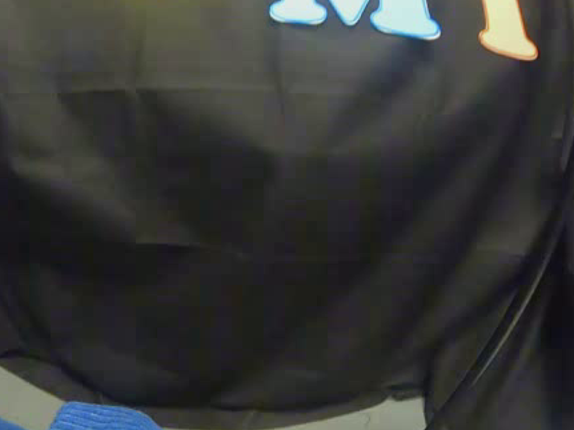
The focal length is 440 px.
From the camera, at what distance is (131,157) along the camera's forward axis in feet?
2.777

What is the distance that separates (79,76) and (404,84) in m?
0.678

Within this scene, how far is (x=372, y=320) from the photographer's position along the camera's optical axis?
3.615 feet

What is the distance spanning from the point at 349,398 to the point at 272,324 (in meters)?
0.458

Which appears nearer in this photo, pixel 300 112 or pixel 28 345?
pixel 300 112

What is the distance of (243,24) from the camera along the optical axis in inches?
30.80

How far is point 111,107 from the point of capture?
2.642ft

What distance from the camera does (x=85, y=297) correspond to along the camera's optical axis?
37.43 inches

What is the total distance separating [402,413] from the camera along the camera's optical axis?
124.2cm

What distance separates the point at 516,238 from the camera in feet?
3.415

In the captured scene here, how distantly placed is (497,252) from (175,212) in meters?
0.837

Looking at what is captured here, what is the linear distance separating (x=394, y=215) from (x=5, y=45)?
967 mm

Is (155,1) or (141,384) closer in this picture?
(155,1)

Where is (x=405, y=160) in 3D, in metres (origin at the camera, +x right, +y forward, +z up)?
(0.268, 0.923, 0.139)

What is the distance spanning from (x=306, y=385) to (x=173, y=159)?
2.691ft

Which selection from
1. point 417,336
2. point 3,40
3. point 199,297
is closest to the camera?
point 3,40

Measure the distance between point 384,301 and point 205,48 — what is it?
0.797 meters

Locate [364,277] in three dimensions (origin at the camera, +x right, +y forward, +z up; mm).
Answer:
(195, 1036, -167)

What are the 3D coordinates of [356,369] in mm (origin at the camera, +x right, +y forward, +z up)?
(225, 1173, -496)

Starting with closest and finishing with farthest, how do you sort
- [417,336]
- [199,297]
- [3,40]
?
1. [3,40]
2. [199,297]
3. [417,336]

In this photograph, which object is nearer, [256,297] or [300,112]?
[300,112]

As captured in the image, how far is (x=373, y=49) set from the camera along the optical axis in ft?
2.714

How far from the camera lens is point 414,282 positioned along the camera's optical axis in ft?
3.509
